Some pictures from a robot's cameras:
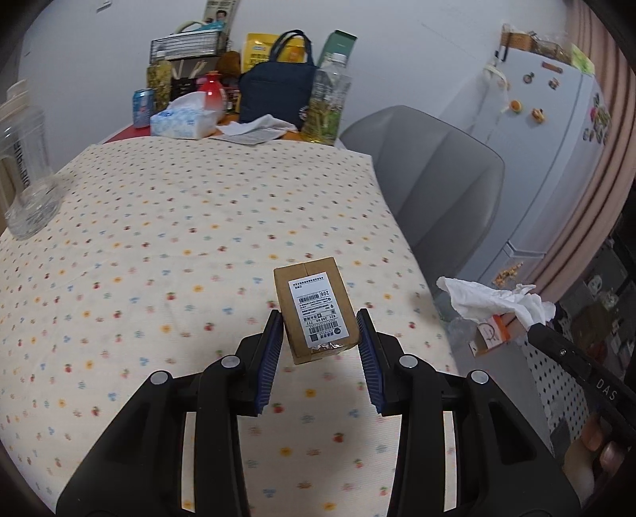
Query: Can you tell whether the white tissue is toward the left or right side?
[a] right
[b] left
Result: [b] left
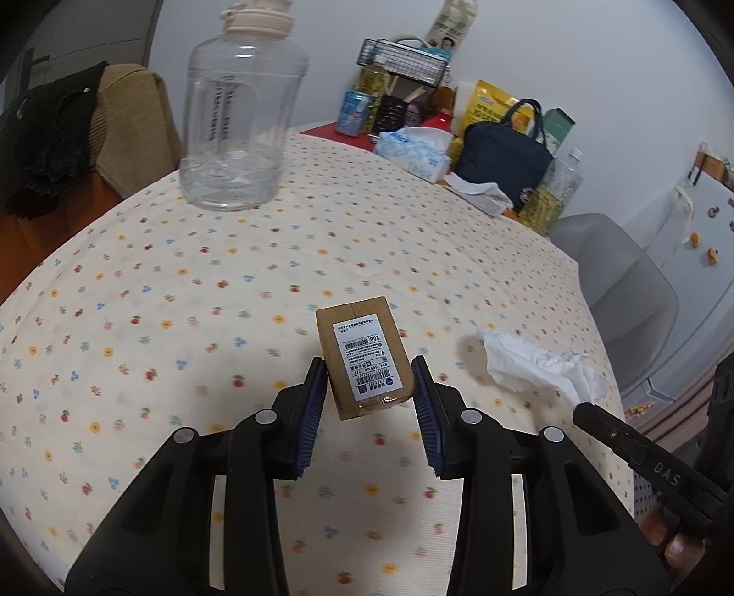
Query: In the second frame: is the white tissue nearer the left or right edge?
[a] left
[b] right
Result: [b] right
